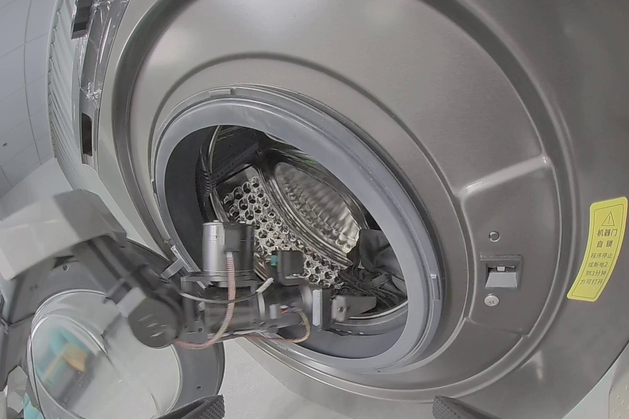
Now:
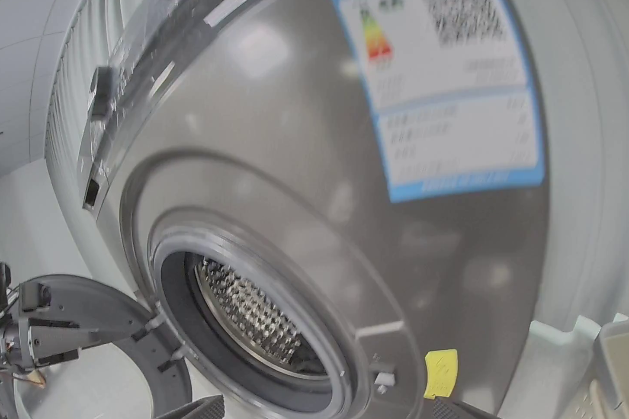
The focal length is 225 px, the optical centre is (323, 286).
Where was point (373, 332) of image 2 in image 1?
[493, 183]
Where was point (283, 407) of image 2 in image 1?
[330, 355]
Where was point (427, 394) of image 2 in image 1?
[574, 288]
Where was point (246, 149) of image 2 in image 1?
out of view
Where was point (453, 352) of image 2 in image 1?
[623, 204]
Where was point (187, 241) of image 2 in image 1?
[188, 117]
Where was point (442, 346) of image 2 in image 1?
[612, 192]
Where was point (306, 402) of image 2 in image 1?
[359, 347]
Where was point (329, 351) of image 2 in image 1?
[416, 234]
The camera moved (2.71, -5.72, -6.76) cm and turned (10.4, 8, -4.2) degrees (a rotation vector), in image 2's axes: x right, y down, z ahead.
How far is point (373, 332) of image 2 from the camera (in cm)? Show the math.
Same point in image 1: (493, 183)
Lens distortion: too large to triangulate
Depth by eye ≈ 15.6 cm
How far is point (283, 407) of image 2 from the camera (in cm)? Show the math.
Same point in image 1: (330, 355)
Lens distortion: too large to triangulate
Depth by eye ≈ 34.6 cm
